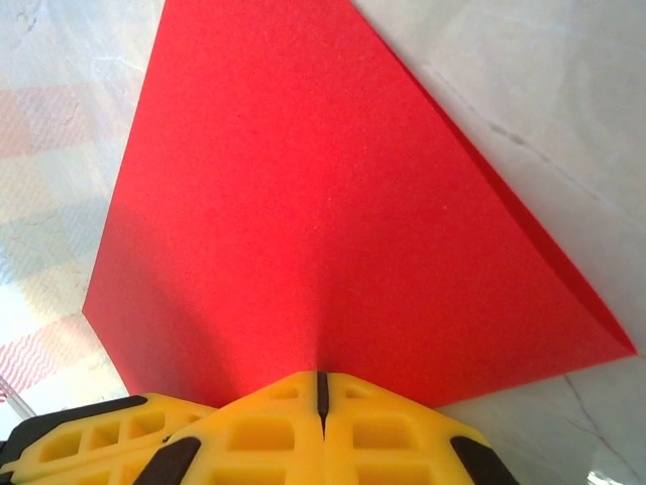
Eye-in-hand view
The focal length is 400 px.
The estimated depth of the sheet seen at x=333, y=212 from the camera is 0.072m.
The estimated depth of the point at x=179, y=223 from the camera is 0.106m.
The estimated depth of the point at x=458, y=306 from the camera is 0.063m.
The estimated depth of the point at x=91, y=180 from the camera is 0.131m.
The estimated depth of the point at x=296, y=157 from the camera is 0.072m.
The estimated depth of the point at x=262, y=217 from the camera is 0.084m.
